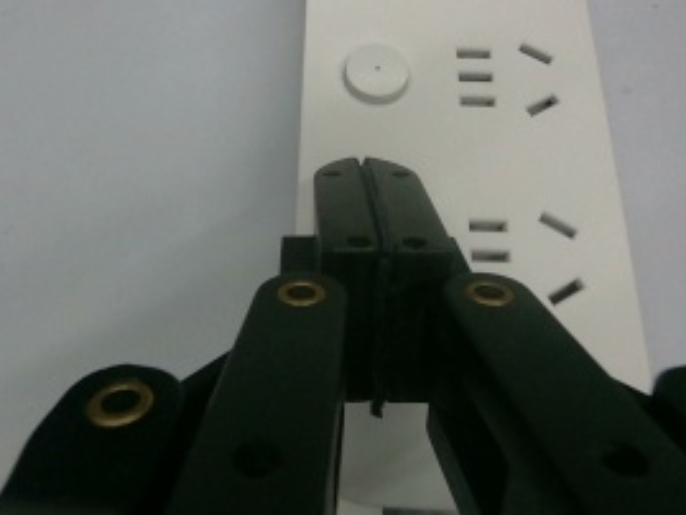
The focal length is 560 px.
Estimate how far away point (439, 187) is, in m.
0.119
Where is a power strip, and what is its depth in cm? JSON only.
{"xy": [506, 131], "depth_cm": 12.4}
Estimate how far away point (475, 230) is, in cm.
11.9
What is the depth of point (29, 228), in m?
0.146
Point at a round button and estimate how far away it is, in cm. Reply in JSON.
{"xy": [376, 72], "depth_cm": 12.7}
